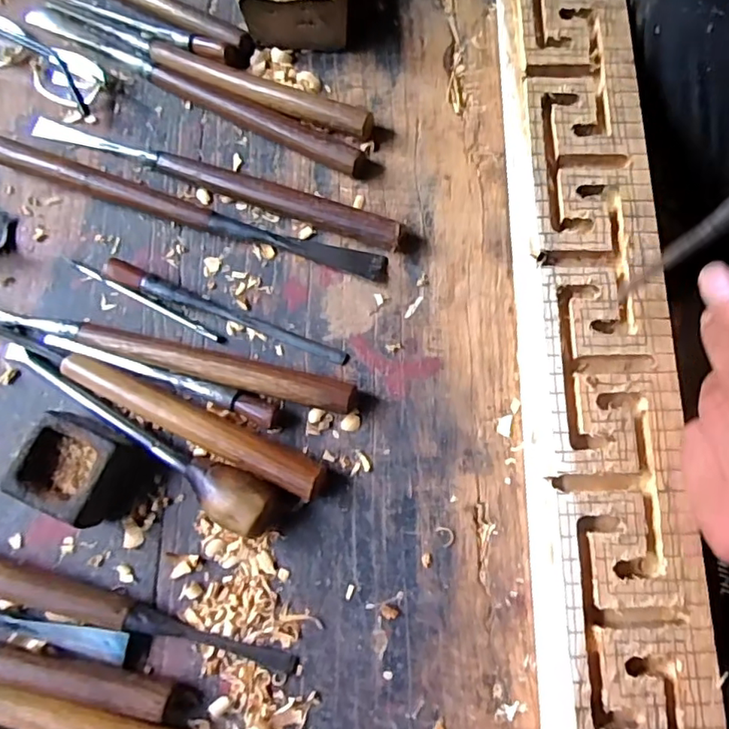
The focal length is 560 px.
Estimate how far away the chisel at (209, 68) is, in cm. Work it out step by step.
Edges: (49, 6), (373, 132)
True span ~ 23.0 cm
Apparent span = sqrt((373 - 49)**2 + (132 - 6)**2) = 348 px
Distance from the camera = focal length * true span / apparent span = 560 * 23.0 / 348 = 37.0 cm
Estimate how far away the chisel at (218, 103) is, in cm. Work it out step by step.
Edges: (34, 11), (368, 169)
True span ~ 24.3 cm
Apparent span = sqrt((368 - 34)**2 + (169 - 11)**2) = 369 px
Distance from the camera = focal length * true span / apparent span = 560 * 24.3 / 369 = 36.9 cm
